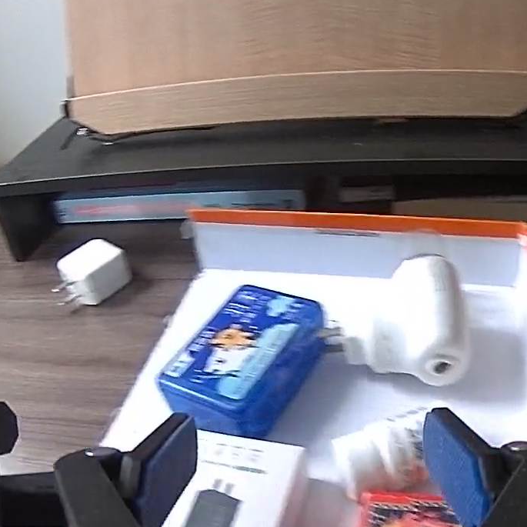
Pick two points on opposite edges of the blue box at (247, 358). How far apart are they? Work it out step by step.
True size: about 6.2 cm
Opposite edges: (203, 327), (296, 392)
Size in pixels = sqrt((296 - 203)^2 + (392 - 327)^2) = 113 px
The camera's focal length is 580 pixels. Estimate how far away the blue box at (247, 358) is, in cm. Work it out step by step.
Depth = focal length * true size / size in pixels = 580 * 6.2 / 113 = 31.8 cm
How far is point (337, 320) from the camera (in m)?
0.36
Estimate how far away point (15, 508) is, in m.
0.08
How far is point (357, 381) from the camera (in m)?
0.32
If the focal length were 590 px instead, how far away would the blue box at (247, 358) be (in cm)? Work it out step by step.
Depth = focal length * true size / size in pixels = 590 * 6.2 / 113 = 32.4 cm
